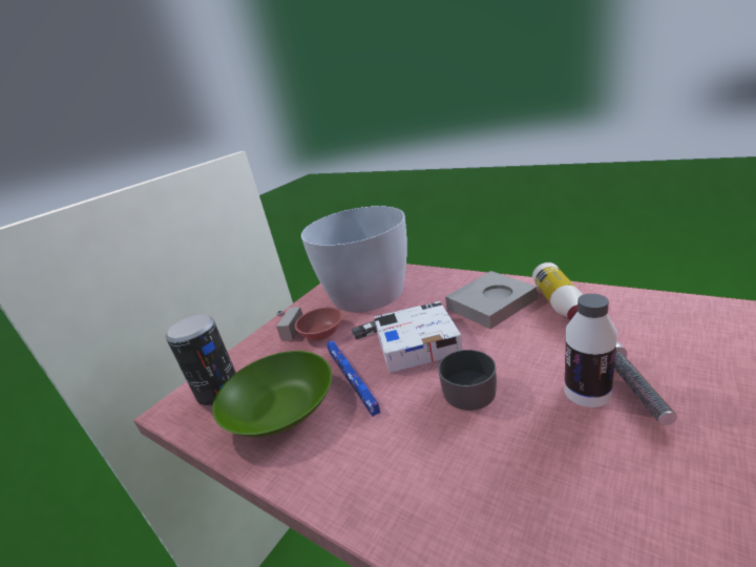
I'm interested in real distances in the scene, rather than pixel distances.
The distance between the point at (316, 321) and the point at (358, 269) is 0.129 m.
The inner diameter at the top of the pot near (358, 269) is 0.191 m.
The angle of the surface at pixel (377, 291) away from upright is 13 deg.
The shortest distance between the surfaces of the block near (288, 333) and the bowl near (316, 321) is 0.007 m.
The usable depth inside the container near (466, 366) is 0.034 m.
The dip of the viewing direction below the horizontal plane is 27 deg.
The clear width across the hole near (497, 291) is 0.050 m.
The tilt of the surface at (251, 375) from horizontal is 51 deg.
